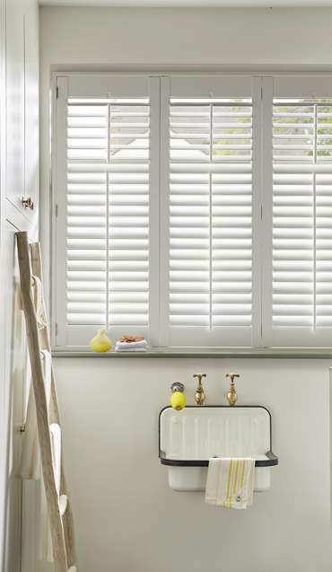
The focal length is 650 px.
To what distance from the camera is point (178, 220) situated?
2.99 metres

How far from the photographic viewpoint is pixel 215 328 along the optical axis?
299 centimetres

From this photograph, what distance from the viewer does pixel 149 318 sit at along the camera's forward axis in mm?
2971

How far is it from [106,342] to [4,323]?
782mm

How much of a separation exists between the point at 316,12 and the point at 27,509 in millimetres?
2492

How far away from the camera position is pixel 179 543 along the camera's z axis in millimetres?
2902

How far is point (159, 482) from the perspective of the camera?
9.56ft

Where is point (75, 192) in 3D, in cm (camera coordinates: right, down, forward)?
(-41, -42, 296)

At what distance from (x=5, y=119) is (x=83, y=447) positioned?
1.48 meters

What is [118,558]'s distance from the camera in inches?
114

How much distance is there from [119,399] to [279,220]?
1.09 meters

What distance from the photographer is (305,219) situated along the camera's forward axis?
3.00m

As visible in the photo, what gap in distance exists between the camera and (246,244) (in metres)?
2.98

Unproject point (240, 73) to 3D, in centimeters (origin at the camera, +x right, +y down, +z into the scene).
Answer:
(34, -98, 301)

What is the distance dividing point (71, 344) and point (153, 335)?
0.38 m

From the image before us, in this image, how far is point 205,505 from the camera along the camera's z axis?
2.91 metres

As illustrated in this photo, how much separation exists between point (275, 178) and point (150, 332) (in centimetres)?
91

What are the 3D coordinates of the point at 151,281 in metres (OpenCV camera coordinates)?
(-0.07, -0.02, 2.97)
